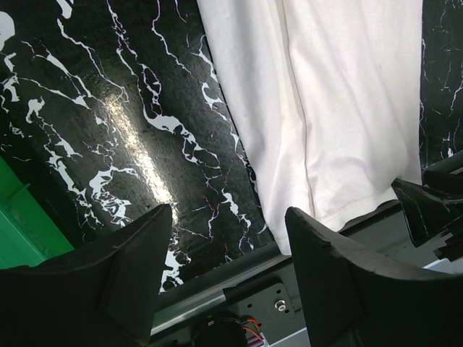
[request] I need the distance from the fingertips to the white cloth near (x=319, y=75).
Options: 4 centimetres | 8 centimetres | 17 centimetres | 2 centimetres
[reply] 17 centimetres
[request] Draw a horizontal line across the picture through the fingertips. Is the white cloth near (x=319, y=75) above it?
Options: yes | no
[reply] yes
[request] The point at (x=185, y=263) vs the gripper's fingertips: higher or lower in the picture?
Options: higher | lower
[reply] lower
